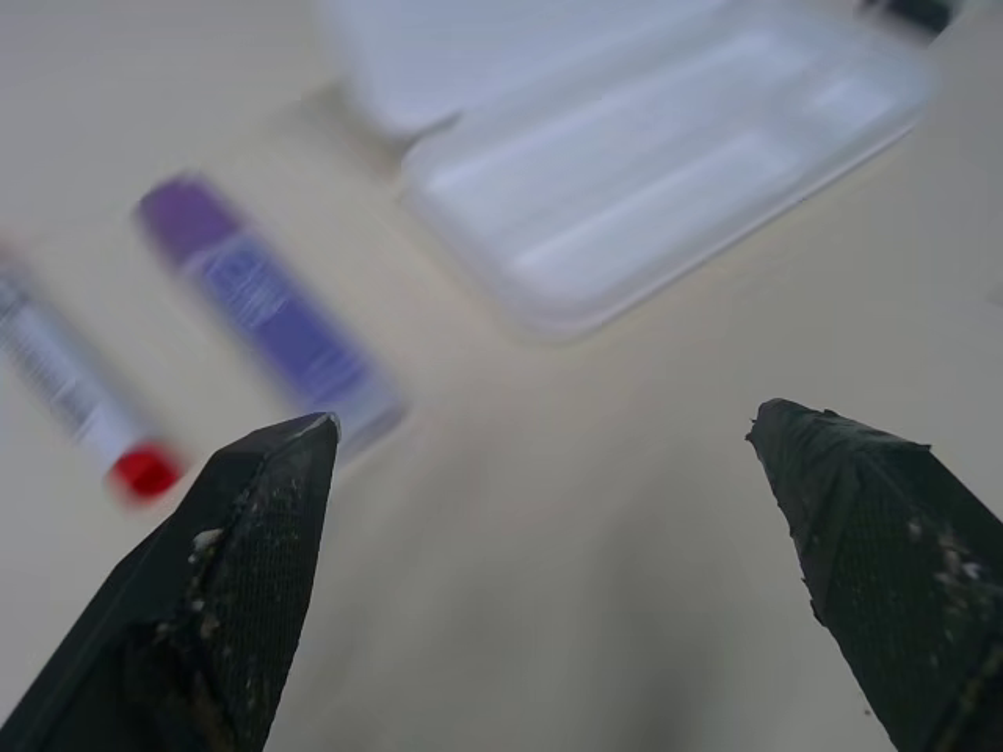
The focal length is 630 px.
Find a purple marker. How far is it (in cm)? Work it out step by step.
Location: (204, 235)
Opposite edges: (242, 334), (297, 285)
Size in pixels = sqrt((297 - 242)^2 + (334 - 285)^2) = 74 px
Physical size ≈ 2.3 cm
Depth = focal length * physical size / size in pixels = 630 * 2.3 / 74 = 19.6 cm
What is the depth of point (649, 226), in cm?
22.6
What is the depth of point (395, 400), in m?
0.191
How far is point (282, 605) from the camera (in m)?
0.077
